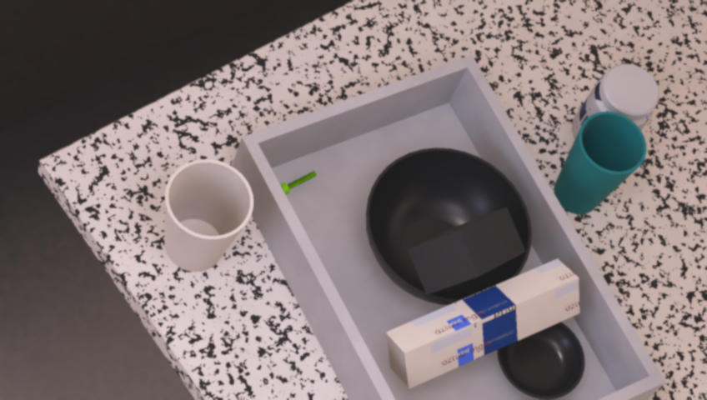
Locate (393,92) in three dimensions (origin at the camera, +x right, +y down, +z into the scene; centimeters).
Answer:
(4.0, -10.6, 180.5)

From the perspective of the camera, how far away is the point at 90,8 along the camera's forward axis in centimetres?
242.5

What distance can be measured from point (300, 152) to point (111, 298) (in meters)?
0.752

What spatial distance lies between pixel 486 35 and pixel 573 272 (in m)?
0.329

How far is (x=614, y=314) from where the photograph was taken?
174.7 cm

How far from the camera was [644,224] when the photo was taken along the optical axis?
6.196ft

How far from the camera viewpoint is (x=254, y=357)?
172.9 cm

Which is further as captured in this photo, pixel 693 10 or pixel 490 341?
pixel 693 10

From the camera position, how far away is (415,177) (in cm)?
181.8

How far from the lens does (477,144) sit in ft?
6.153

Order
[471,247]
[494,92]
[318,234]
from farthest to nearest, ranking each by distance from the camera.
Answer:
1. [494,92]
2. [318,234]
3. [471,247]

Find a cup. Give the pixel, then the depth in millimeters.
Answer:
(205,212), 1765 millimeters

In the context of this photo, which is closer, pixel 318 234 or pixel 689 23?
pixel 318 234

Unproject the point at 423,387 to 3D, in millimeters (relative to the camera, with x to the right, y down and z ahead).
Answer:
(66, 178, 1750)

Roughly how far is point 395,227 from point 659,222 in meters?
0.285

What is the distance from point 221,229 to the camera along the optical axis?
5.794 feet

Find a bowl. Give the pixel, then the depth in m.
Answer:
(434,207), 1.833 m

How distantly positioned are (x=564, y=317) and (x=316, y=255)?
0.812ft

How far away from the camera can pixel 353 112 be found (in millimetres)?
1795
